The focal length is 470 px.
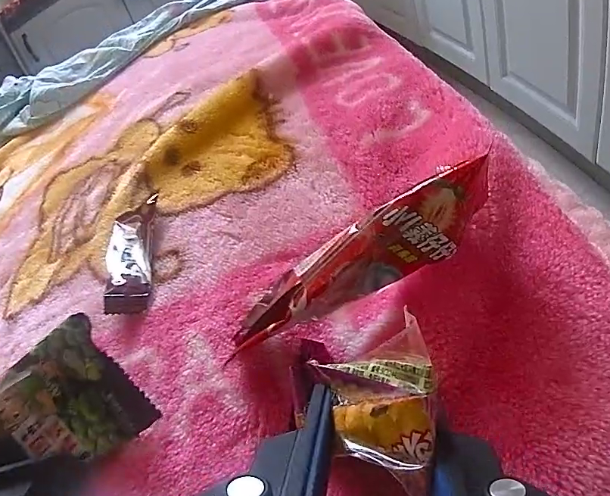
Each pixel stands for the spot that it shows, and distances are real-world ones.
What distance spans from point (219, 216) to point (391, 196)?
87mm

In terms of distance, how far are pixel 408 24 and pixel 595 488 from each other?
62.08 inches

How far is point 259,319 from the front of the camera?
0.151 meters

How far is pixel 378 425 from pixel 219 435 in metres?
0.077

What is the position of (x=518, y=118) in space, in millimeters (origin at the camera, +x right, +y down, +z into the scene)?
(530, -341, 1060)

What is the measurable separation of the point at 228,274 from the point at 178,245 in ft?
0.138

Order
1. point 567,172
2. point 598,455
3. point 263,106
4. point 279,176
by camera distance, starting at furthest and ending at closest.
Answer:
point 567,172
point 263,106
point 279,176
point 598,455

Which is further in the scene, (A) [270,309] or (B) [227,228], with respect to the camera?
(B) [227,228]

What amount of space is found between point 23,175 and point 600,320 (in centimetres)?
48.5

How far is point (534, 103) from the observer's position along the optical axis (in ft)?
3.072

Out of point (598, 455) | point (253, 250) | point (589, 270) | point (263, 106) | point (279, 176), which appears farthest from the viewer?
point (263, 106)

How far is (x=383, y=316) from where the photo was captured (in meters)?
0.154

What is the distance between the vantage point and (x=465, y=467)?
3.18 inches

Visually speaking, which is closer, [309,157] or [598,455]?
[598,455]

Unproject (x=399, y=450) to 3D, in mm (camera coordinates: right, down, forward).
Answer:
(19, 43, 90)

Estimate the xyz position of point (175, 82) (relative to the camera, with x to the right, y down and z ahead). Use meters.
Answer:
(-0.125, -0.156, 0.408)

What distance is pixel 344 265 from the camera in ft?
0.488

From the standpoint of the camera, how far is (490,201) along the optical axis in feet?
0.565

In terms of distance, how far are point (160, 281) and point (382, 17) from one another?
1.665m

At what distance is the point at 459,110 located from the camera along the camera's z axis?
0.227 metres

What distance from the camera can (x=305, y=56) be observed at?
0.326 m

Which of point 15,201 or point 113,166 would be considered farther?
point 15,201

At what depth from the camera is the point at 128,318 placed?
207mm
